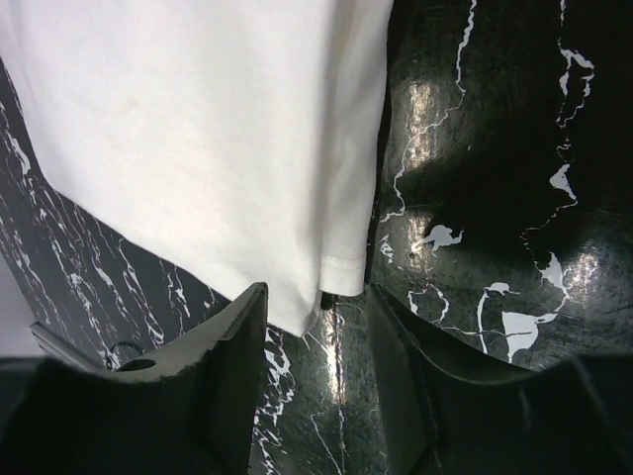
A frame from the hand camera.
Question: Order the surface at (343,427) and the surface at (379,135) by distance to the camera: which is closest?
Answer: surface at (379,135)

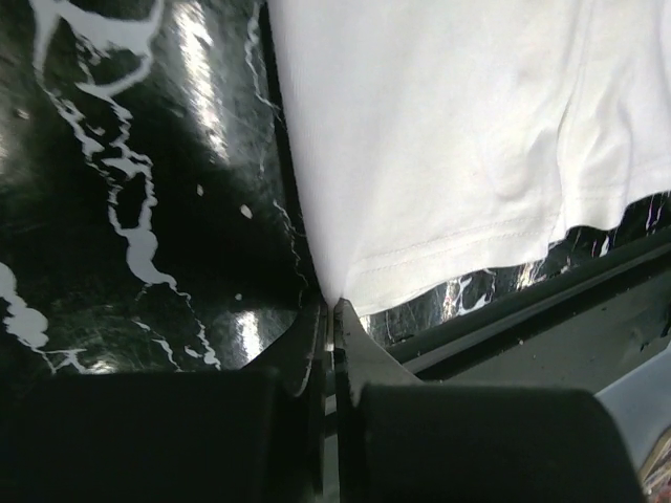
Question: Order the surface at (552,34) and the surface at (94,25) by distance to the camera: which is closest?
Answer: surface at (94,25)

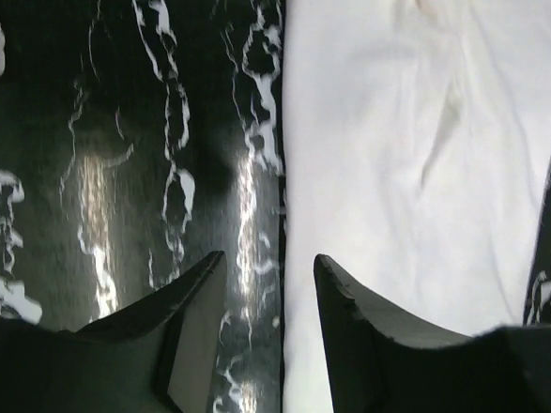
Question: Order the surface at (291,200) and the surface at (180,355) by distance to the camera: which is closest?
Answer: surface at (180,355)

